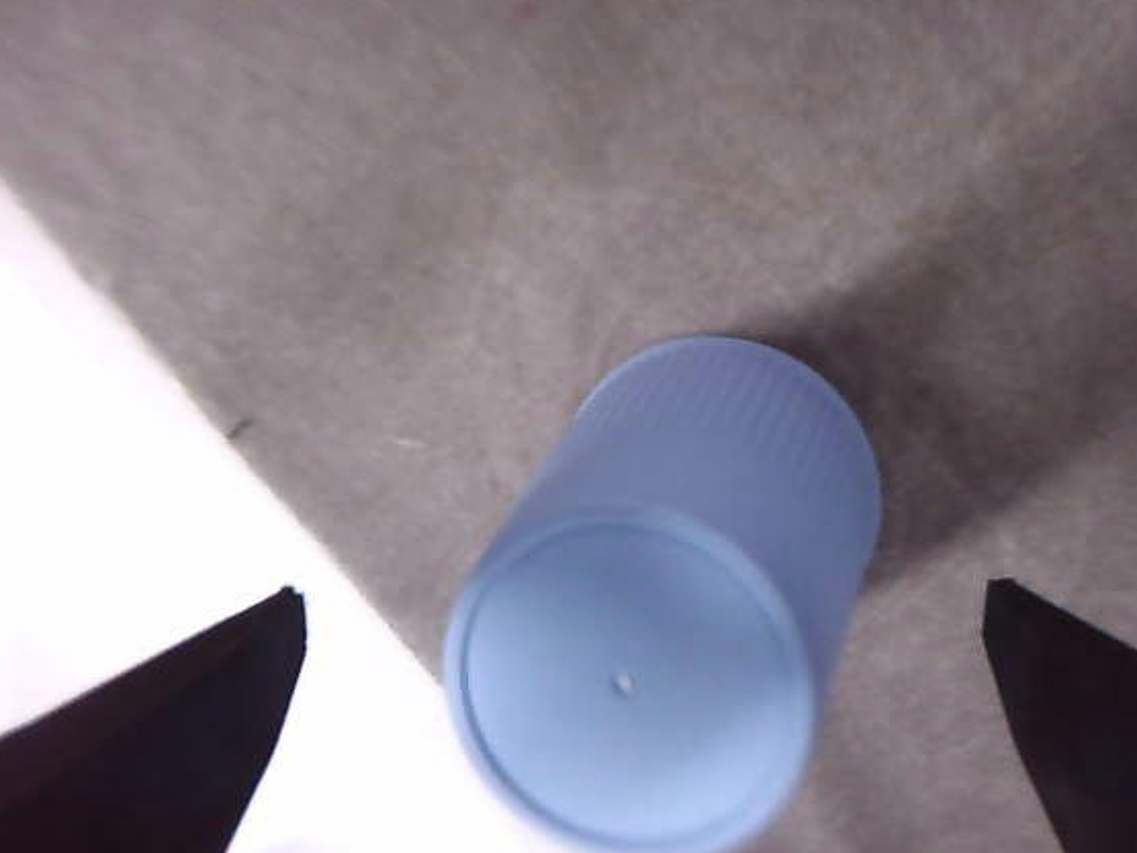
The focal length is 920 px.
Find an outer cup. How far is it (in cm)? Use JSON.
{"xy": [653, 614], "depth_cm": 12.8}
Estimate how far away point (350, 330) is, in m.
0.25
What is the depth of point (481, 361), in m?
0.25
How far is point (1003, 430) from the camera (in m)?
0.22
